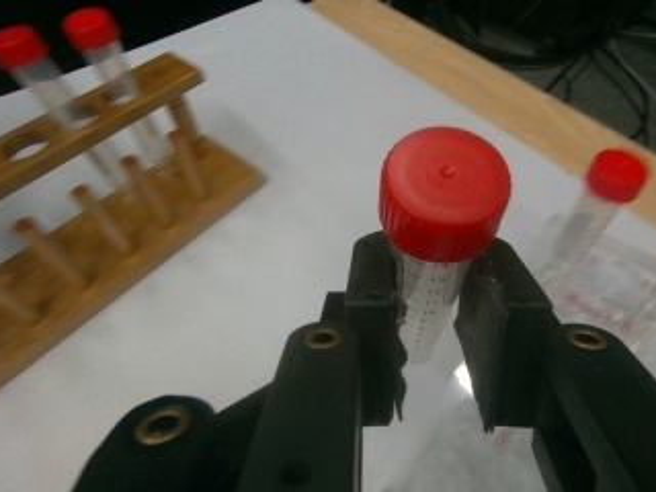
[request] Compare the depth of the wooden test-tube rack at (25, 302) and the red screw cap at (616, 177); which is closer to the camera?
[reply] It's the red screw cap.
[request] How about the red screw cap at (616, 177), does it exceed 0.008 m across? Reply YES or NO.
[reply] YES
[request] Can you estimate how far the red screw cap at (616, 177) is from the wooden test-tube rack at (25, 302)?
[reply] ~11.8 in
